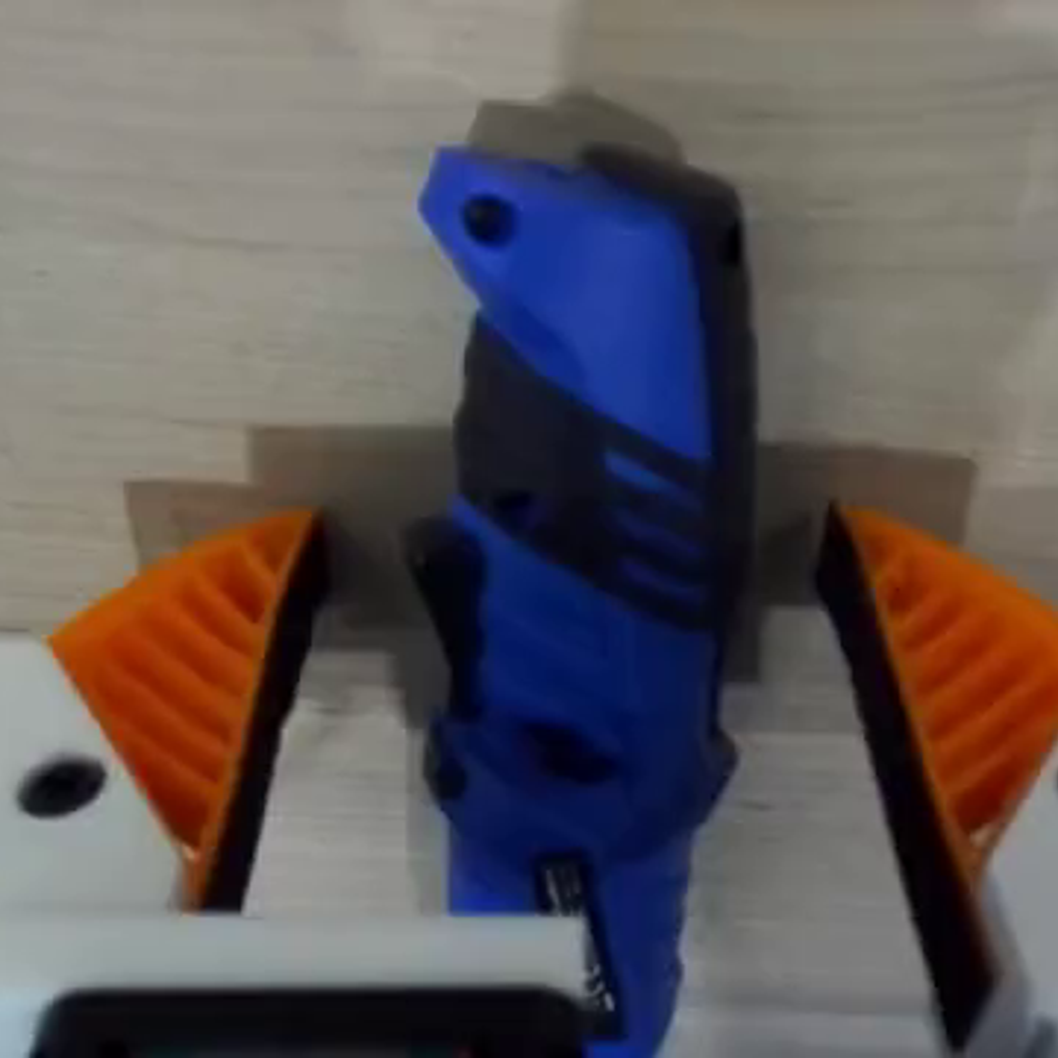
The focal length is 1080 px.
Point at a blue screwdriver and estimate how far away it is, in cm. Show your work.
Location: (592, 533)
Edge pixels: (422, 596), (739, 607)
Apparent size = √((739 − 422)² + (607 − 596)²) = 317 px
Real size ≈ 5.7 cm
Distance from the camera = focal length × real size / apparent size = 1080 × 5.7 / 317 = 19.4 cm
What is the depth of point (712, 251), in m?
0.174
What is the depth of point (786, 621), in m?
0.217
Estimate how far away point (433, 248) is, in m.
0.180
